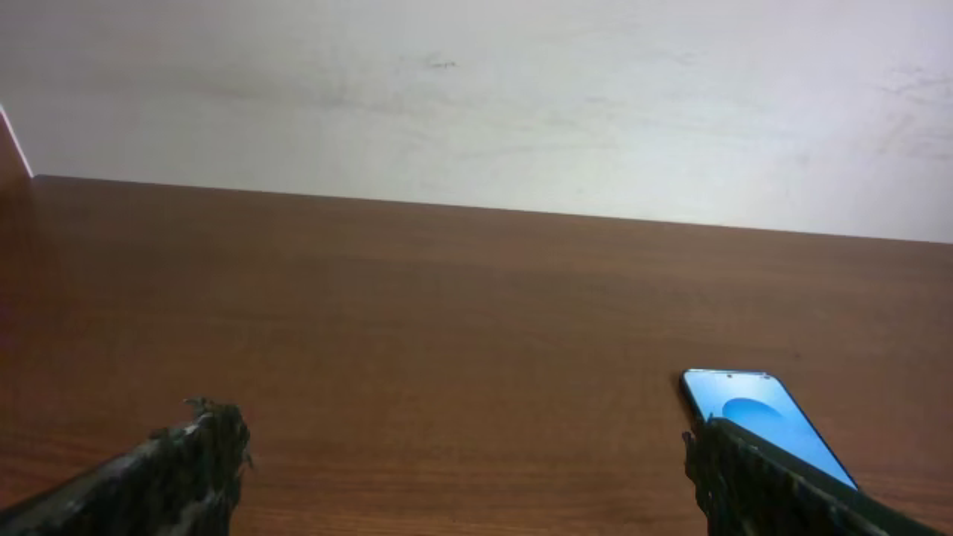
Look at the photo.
Tell the distance of the fingers tips to the phone. Answer in mm. About 323mm.
